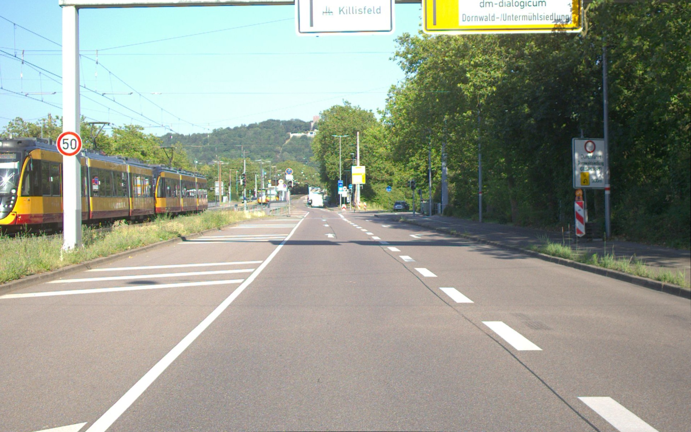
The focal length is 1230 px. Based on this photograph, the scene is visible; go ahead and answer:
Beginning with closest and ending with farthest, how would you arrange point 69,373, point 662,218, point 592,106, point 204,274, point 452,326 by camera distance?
point 69,373 < point 452,326 < point 204,274 < point 662,218 < point 592,106

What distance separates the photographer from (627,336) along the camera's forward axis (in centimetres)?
1373

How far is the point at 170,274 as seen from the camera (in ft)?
78.0

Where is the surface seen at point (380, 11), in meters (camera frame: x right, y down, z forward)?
(0.85, -4.55, 28.23)

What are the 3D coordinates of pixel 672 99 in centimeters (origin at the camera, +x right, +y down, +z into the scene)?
(891, -301, 3337)

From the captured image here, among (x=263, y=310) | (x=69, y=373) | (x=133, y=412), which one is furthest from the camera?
(x=263, y=310)

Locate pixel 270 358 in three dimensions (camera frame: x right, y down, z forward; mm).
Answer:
(-685, 1371, 11592)

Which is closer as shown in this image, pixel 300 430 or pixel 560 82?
pixel 300 430

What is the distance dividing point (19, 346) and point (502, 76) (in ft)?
118

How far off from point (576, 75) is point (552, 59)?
2.18 m

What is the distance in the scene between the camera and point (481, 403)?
917cm

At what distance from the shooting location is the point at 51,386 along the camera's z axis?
981 centimetres

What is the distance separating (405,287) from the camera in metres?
20.8

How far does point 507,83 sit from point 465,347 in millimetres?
33021

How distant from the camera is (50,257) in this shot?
22199 mm

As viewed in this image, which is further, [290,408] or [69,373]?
[69,373]

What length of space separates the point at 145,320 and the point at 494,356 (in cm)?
504

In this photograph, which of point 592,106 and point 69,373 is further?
point 592,106

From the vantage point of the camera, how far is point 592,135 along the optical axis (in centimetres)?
4249

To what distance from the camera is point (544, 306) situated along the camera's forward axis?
17683 millimetres

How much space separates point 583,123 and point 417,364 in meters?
37.0

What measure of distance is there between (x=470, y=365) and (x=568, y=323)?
14.2ft

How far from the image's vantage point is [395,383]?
10050 millimetres
